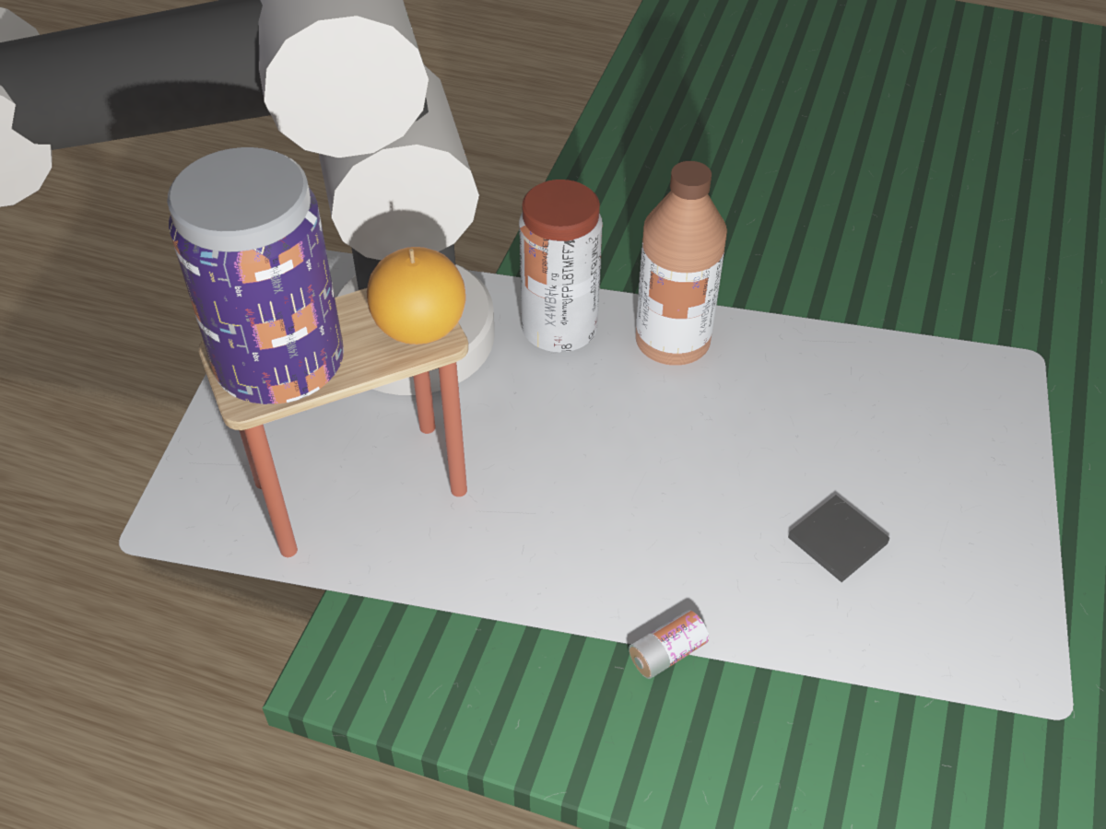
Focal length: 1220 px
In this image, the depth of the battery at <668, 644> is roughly 82.5 centimeters.
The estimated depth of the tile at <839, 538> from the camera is 90.2 centimeters.
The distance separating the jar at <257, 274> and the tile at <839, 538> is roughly 46.6 centimeters.
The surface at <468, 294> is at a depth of 103.1 centimeters.
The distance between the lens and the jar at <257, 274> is 69.5 centimeters.
